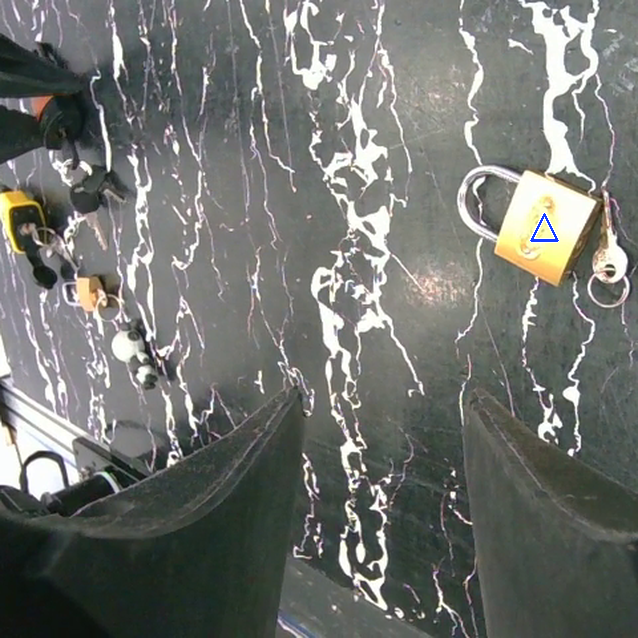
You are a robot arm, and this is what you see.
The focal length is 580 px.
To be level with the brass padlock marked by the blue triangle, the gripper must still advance 0.089 meters.
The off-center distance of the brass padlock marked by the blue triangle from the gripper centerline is 0.069 meters right.
